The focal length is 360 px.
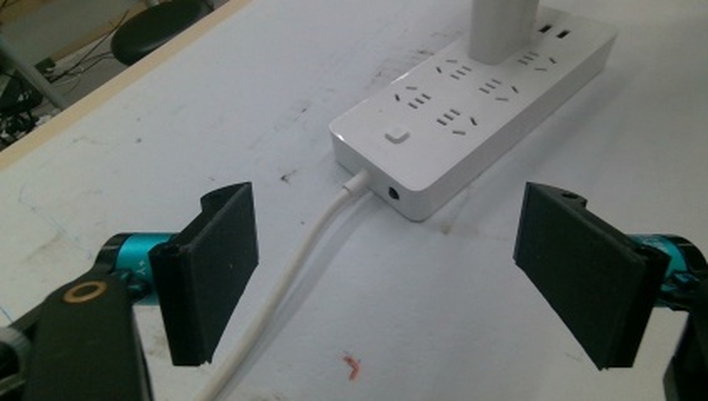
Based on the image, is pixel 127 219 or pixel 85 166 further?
pixel 85 166

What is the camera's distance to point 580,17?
0.278 m

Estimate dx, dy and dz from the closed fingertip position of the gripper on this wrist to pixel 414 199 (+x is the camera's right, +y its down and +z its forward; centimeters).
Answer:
(2.5, -0.8, 9.2)

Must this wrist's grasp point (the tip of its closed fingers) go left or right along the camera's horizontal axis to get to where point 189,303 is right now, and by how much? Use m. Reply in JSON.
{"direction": "left", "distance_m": 0.043}

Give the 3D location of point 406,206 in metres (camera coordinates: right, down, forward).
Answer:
(0.031, 0.003, 0.214)

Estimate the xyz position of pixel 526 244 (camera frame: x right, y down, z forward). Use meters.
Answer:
(0.051, 0.013, 0.106)

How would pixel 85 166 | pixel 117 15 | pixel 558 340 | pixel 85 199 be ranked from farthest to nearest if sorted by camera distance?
pixel 117 15
pixel 85 166
pixel 85 199
pixel 558 340

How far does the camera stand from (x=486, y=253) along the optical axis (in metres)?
0.202

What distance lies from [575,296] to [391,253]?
0.132 meters

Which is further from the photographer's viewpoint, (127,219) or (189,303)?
(127,219)

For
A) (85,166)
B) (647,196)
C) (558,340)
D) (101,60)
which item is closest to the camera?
(558,340)

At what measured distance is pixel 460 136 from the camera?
0.721 ft

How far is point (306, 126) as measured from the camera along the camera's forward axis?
29.4 centimetres

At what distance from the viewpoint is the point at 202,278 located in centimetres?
7.6

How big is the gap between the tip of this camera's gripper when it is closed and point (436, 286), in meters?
0.097

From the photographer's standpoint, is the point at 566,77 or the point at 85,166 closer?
the point at 566,77

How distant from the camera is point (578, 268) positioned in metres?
0.082

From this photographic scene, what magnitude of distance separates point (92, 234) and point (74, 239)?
1.3 centimetres

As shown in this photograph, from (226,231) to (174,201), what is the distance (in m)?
0.204

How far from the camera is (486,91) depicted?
24.3 centimetres

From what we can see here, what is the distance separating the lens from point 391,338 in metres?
0.182

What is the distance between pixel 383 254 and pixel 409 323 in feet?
0.139

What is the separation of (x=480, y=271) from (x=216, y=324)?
6.00 inches

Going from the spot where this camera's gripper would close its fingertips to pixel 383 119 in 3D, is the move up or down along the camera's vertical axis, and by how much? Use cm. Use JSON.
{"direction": "up", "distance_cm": 6.1}

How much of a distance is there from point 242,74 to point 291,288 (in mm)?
242

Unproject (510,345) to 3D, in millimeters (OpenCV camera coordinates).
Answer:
(74, 69, 172)

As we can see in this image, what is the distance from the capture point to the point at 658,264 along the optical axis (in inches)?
2.56
